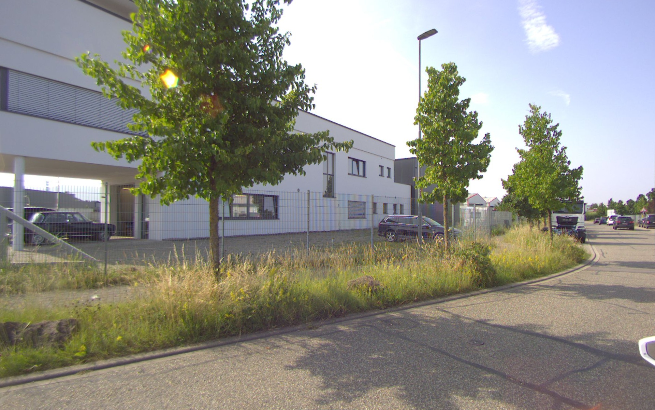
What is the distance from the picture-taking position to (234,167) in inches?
182

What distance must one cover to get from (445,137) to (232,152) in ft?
21.0

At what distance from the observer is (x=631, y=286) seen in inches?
298

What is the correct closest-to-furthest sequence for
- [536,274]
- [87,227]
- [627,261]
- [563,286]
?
[87,227], [563,286], [536,274], [627,261]

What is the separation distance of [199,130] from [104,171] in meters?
16.3

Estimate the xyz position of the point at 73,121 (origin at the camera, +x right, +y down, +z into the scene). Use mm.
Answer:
(-10693, -3435, 14005)

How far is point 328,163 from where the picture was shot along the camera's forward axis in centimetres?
3145

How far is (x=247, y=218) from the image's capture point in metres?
21.4

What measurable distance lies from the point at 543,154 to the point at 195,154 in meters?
12.9

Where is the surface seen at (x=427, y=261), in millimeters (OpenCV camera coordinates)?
(2303, 1207, 7883)

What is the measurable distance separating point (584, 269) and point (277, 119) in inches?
407

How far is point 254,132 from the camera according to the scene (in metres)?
4.76

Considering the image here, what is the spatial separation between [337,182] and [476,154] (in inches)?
856

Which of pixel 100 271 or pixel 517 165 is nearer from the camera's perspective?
pixel 100 271

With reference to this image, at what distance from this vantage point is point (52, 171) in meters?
17.8

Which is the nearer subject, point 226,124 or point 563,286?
point 226,124

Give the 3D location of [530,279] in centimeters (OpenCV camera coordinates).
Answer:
(506, 174, 845)

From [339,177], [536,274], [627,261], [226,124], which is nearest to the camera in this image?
[226,124]

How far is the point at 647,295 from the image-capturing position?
658 cm

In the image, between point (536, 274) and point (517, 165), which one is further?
point (517, 165)

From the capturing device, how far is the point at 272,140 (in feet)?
15.2

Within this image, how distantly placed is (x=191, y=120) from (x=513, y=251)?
31.6ft

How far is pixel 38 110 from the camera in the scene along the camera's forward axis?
13102mm
